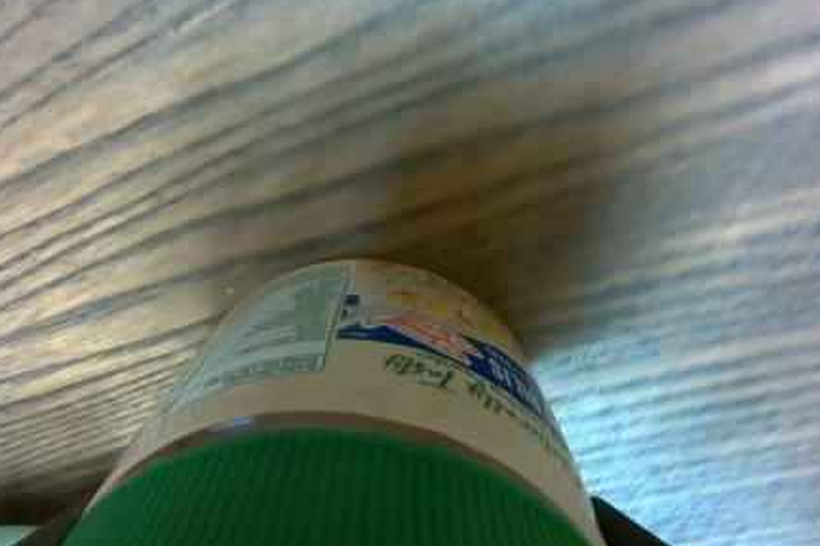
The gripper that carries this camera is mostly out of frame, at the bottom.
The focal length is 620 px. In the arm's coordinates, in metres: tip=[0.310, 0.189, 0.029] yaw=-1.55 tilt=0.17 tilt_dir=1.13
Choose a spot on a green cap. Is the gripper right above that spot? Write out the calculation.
Green cap: at (290, 537)
Where the gripper would land: (378, 403)
Gap right in the picture ≈ 0.001 m
Gap up in the picture ≈ 0.028 m (measured in the arm's xy plane; from this camera angle, the point appears below the landing spot)
Picture right, in the arm's axes = (cos(yaw), sin(yaw)) = (cos(-1.55), sin(-1.55)) = (0.021, -1.000)
Picture up, in the arm's axes = (-sin(yaw), cos(yaw)) = (1.000, 0.021)
Move = gap right × picture right + gap up × picture up = 0.001 × (0.021, -1.000) + 0.028 × (1.000, 0.021) = (0.028, 0.000) m
Goal = tip + move = (0.310, 0.189) + (0.028, 0.000) = (0.338, 0.189) m
Distance to move = √(0.028² + 0.000²) = 0.028 m
Lined up (within 0.02 m)? 0.028 ≥ 0.02, so no
